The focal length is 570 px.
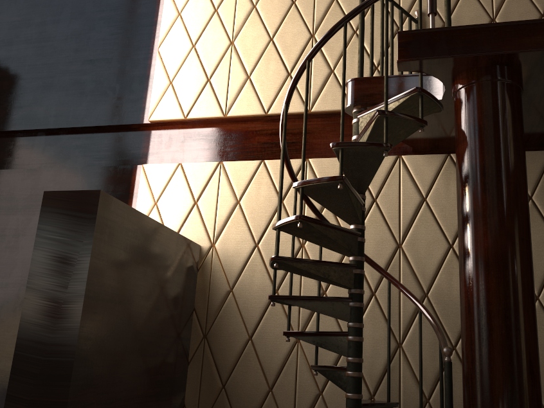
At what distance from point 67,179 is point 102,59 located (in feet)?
3.28

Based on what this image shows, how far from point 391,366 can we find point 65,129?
297cm

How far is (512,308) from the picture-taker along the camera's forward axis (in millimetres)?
2311

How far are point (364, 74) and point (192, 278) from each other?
1769 millimetres

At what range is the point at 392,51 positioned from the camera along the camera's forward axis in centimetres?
350

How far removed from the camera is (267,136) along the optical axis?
4.00 m

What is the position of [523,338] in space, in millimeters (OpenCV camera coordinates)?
(1018, 544, 2286)

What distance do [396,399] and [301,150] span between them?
1.71 metres

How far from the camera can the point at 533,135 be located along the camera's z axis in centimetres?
333

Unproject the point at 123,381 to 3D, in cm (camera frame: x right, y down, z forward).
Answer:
(-73, 87, 284)

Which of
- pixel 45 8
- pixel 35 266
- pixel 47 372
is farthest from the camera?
pixel 45 8

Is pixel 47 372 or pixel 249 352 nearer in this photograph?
pixel 47 372

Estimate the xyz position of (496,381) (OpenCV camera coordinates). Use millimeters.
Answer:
(891, 705, 2250)

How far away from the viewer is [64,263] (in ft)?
8.55

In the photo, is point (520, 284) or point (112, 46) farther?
point (112, 46)

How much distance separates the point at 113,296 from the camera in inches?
109

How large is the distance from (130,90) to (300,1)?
1432mm

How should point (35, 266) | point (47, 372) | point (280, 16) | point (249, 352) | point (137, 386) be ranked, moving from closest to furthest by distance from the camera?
point (47, 372) → point (35, 266) → point (137, 386) → point (249, 352) → point (280, 16)

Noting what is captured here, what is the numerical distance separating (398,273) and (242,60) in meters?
1.89

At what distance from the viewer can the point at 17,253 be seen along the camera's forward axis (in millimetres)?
4186

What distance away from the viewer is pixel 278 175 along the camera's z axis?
12.4 ft

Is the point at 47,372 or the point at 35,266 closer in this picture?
the point at 47,372

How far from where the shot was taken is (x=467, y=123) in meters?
2.61
